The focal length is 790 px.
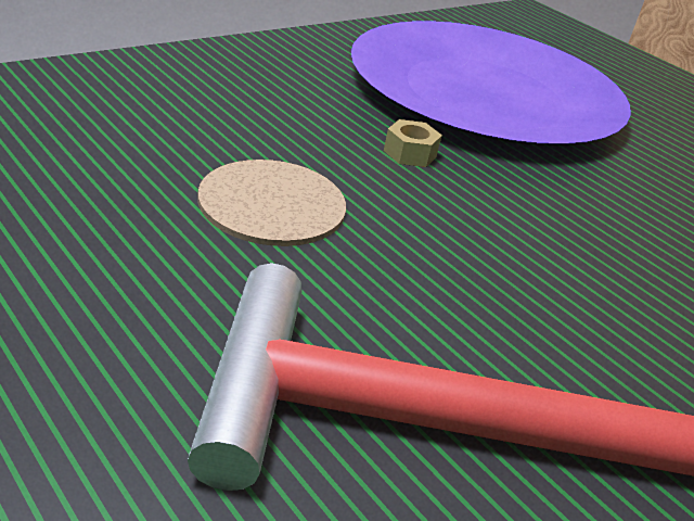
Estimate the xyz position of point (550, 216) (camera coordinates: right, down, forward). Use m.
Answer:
(0.129, -0.028, 0.499)

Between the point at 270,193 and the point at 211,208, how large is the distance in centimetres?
3.9

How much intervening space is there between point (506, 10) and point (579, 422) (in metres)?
0.615

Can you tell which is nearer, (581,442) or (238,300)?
(581,442)

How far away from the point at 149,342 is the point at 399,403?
11.6 cm

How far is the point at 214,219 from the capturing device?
43.1 centimetres

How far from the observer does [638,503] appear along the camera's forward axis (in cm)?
32.3

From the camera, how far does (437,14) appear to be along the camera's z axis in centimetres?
78.7

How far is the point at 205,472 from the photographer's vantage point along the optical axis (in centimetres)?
29.1

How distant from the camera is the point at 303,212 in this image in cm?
45.1

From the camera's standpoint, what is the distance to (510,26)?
2.601 feet

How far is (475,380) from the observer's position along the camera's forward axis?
329 mm

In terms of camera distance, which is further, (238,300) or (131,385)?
(238,300)

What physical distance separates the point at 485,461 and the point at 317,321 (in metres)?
0.105

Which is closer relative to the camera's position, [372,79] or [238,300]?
[238,300]

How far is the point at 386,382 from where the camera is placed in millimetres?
322

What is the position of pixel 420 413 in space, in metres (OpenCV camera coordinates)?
(0.030, 0.063, 0.323)
